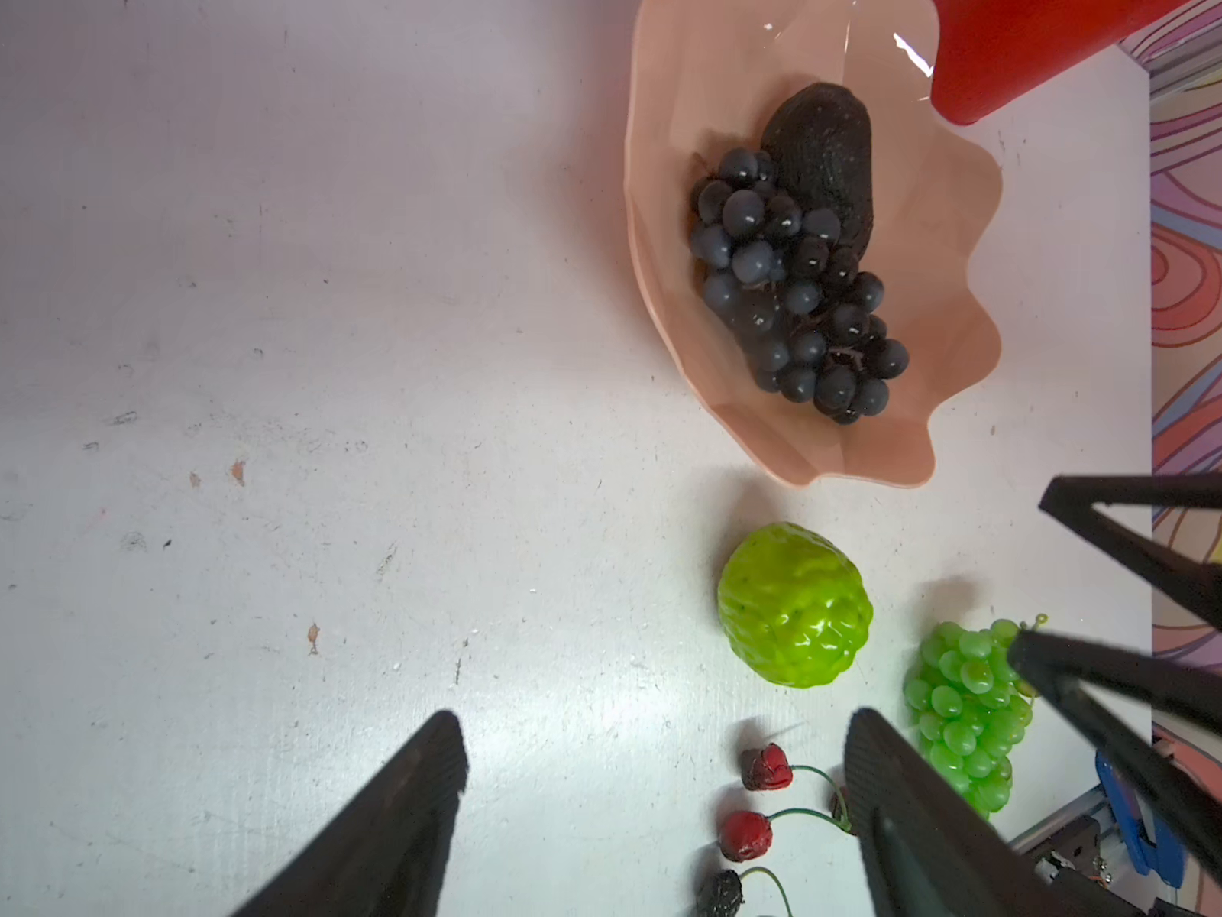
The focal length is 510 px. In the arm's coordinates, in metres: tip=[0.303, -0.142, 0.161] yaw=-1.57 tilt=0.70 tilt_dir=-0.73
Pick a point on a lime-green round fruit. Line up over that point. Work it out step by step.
Lime-green round fruit: at (795, 606)
Where the gripper would land: (480, 587)
Gap right in the picture ~ 0.127 m
Gap up in the picture ~ -0.010 m
Picture right, in the arm's axes = (cos(yaw), sin(yaw)) = (cos(-1.57), sin(-1.57)) = (0.001, -1.000)
Picture up, in the arm's axes = (-sin(yaw), cos(yaw)) = (1.000, 0.001)
Move = gap right * picture right + gap up * picture up = 0.127 * (0.001, -1.000) + (-0.010) * (1.000, 0.001) = (-0.010, -0.127) m
Target = tip + move = (0.303, -0.142) + (-0.010, -0.127) = (0.293, -0.269) m
Distance to move = sqrt((-0.010)**2 + (-0.127)**2) = 0.127 m
Lined up before moving (within 0.02 m)? 0.127 >= 0.02, so no
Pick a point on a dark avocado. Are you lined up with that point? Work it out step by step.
Dark avocado: at (815, 138)
Where the gripper would land: (480, 587)
Gap right in the picture ~ 0.142 m
Gap up in the picture ~ 0.197 m
Picture right, in the arm's axes = (cos(yaw), sin(yaw)) = (cos(-1.57), sin(-1.57)) = (0.001, -1.000)
Picture up, in the arm's axes = (-sin(yaw), cos(yaw)) = (1.000, 0.001)
Move = gap right * picture right + gap up * picture up = 0.142 * (0.001, -1.000) + 0.197 * (1.000, 0.001) = (0.197, -0.142) m
Target = tip + move = (0.303, -0.142) + (0.197, -0.142) = (0.500, -0.284) m
Distance to move = sqrt(0.197**2 + (-0.142)**2) = 0.243 m
Lined up (within 0.02 m)? 0.243 >= 0.02, so no
